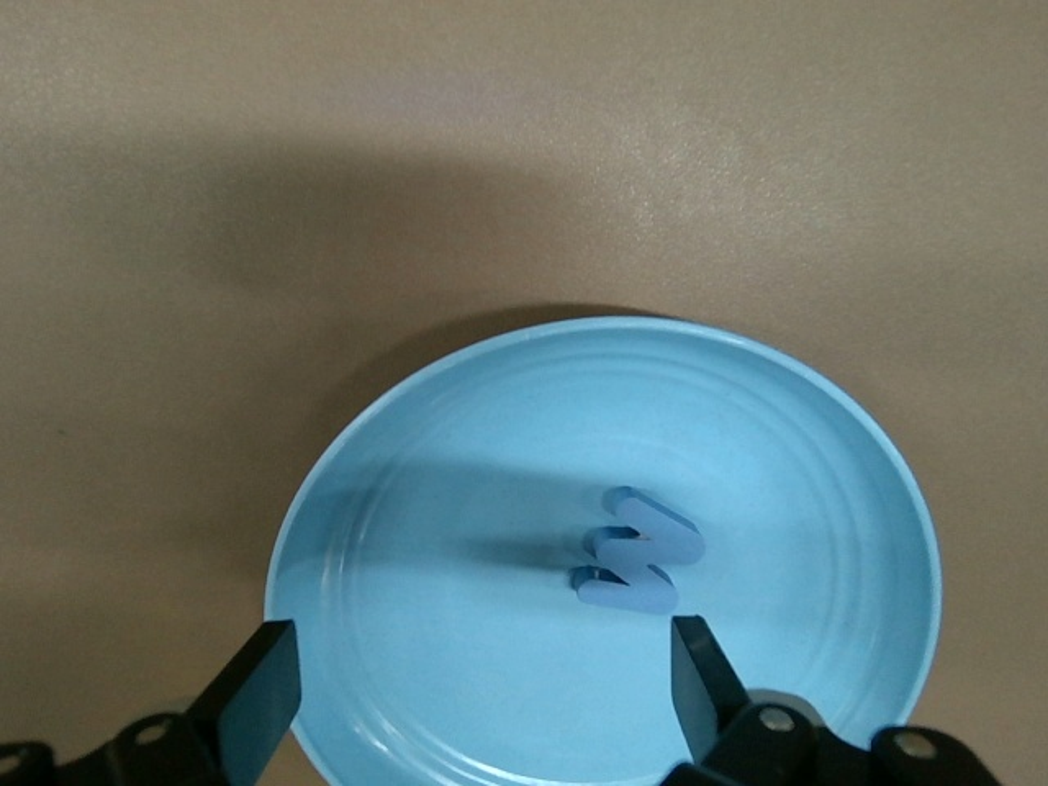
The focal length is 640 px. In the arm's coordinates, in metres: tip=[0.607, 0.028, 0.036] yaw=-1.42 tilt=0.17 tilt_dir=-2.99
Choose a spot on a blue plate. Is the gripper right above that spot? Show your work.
Blue plate: pixel (460, 667)
Going straight down, the gripper lands at: (491, 555)
Gap right in the picture ~ -0.011 m
Gap up in the picture ~ -0.042 m
Picture right, in the arm's axes = (cos(yaw), sin(yaw)) = (cos(-1.42), sin(-1.42)) = (0.150, -0.989)
Picture up, in the arm's axes = (-sin(yaw), cos(yaw)) = (0.989, 0.150)
Move = gap right * picture right + gap up * picture up = -0.011 * (0.150, -0.989) + (-0.042) * (0.989, 0.150) = (-0.043, 0.005) m
New position = tip + move = (0.607, 0.028) + (-0.043, 0.005) = (0.564, 0.033) m
Length of the move = sqrt((-0.043)**2 + 0.005**2) = 0.043 m
Lined up (within 0.02 m)? 0.043 >= 0.02, so no
